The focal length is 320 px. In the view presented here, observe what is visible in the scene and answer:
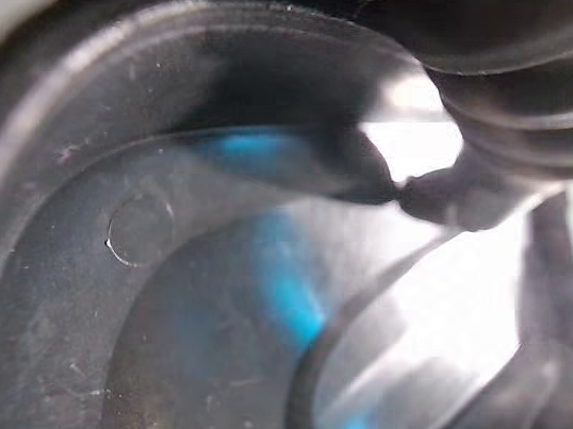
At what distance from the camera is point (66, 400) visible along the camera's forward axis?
66 millimetres

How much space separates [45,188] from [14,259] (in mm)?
15

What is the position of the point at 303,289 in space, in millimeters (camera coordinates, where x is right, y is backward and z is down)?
(5, -95, 22)

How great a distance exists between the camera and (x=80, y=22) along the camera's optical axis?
5.9cm

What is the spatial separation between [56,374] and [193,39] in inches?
2.89

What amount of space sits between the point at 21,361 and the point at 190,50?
0.229ft

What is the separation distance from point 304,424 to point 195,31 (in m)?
0.11

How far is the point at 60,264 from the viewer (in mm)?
68

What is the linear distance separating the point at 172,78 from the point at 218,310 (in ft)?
0.18

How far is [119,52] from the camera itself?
0.06 meters

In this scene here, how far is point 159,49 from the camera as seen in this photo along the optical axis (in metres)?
0.06

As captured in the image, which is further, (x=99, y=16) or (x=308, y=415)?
(x=308, y=415)

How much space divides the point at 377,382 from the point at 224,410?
0.189 feet

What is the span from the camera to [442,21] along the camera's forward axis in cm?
5.1

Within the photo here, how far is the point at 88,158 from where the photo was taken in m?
0.07

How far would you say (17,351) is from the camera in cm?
6.1

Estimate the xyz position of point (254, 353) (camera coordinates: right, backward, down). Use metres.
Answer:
(-0.009, -0.087, 0.039)

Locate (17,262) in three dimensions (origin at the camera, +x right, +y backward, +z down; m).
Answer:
(-0.052, -0.062, 0.009)

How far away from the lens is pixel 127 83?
65mm

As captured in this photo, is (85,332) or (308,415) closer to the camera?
(85,332)

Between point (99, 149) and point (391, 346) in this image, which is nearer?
point (99, 149)
